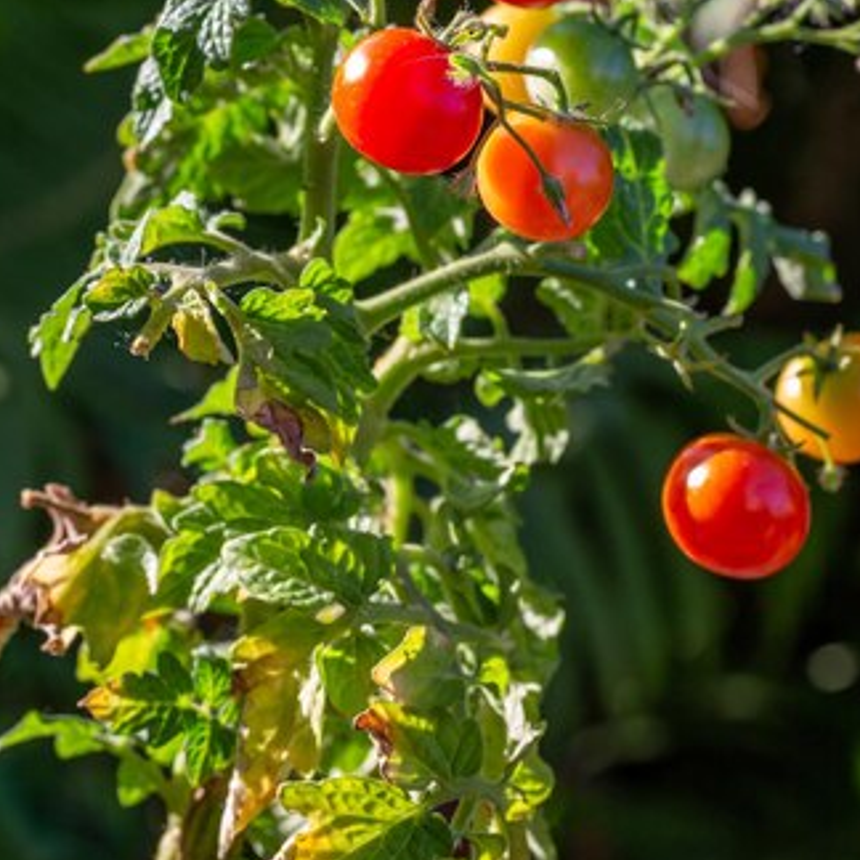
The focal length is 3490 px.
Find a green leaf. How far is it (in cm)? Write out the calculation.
Pixel: (272, 715)
Edge pixels: (234, 840), (293, 611)
Size in pixels = √((293 − 234)² + (840 − 611)²) = 236 px
Physical size ≈ 4.1 cm
Distance = focal length × physical size / size in pixels = 3490 × 4.1 / 236 = 60.6 cm
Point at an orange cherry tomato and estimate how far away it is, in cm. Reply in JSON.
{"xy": [848, 399], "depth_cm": 64.9}
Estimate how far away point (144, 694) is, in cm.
62.0
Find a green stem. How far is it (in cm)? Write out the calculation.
Pixel: (540, 264)
Edge pixels: (364, 301), (768, 391)
Size in pixels = √((768 − 364)² + (391 − 301)²) = 414 px
Physical size ≈ 7.3 cm
Distance = focal length × physical size / size in pixels = 3490 × 7.3 / 414 = 61.5 cm
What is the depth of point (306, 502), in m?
0.602
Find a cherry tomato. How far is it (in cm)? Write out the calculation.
Pixel: (407, 102)
Edge pixels: (349, 54), (465, 152)
Size in pixels = √((465 − 349)² + (152 − 54)²) = 152 px
Physical size ≈ 2.5 cm
Distance = focal length × physical size / size in pixels = 3490 × 2.5 / 152 = 57.4 cm
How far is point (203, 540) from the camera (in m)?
0.603
